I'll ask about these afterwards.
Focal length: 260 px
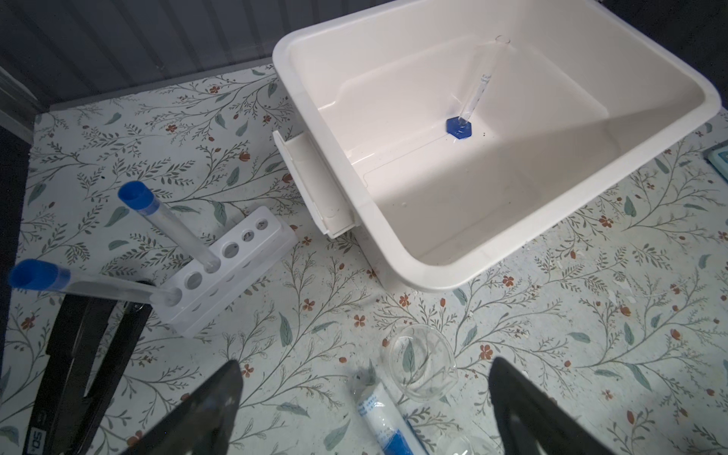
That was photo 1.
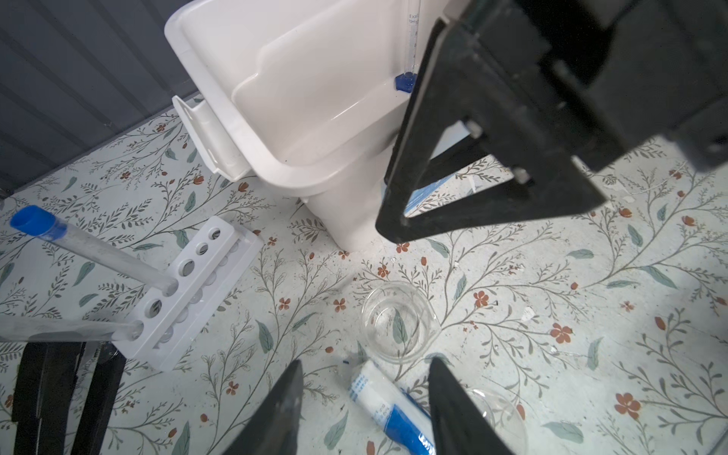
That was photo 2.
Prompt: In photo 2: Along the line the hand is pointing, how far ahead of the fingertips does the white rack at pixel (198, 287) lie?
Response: The axial distance from the jaws to the white rack at pixel (198, 287) is 147 millimetres.

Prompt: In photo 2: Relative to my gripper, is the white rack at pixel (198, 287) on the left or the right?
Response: To line up with the white rack at pixel (198, 287), the gripper must shift left.

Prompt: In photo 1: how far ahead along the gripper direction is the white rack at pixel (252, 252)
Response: Only counting the approach direction, the white rack at pixel (252, 252) is forward of the fingertip plane by 173 millimetres.

